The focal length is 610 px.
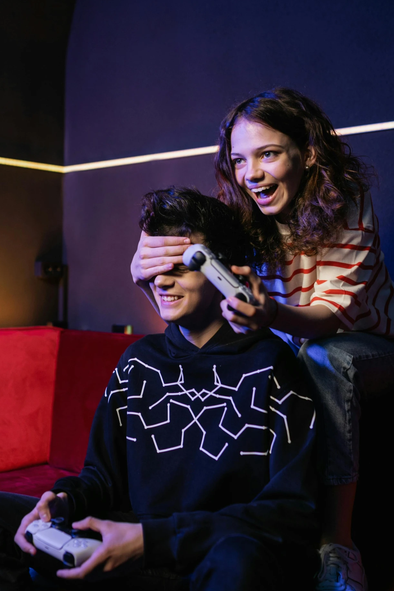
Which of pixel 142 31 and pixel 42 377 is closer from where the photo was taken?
pixel 42 377

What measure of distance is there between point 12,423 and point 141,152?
4.12 ft

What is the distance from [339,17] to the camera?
6.65 ft

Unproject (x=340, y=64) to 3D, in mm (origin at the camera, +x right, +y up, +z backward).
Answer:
(483, 778, -2031)

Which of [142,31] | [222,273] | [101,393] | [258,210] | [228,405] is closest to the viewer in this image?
[222,273]

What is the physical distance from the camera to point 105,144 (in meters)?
2.75

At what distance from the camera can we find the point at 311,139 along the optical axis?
57.1 inches

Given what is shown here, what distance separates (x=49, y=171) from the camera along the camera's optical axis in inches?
113

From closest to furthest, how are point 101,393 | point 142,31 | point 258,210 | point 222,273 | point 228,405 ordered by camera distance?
point 222,273 → point 228,405 → point 258,210 → point 101,393 → point 142,31

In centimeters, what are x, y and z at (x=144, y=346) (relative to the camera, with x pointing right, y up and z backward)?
(-12, -12, -139)

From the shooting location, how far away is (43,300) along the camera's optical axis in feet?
9.47

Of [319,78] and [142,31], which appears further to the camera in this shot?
[142,31]

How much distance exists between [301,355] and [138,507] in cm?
48

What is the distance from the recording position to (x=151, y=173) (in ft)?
8.51

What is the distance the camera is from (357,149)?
2.01 meters

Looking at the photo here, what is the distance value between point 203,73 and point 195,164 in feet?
1.19

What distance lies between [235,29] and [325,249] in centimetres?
130

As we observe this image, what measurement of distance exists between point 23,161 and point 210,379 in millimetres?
1879

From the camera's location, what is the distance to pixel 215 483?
117cm

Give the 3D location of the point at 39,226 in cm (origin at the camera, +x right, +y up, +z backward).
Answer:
(-74, 33, -284)

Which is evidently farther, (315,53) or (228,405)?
(315,53)

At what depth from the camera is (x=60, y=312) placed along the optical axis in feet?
9.65

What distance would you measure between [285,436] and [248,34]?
1684 mm
